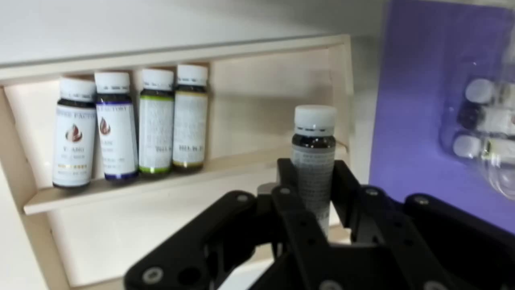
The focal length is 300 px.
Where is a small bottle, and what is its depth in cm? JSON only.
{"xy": [75, 118], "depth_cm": 20.2}
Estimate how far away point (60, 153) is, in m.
0.206
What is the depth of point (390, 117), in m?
0.277
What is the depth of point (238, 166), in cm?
23.8
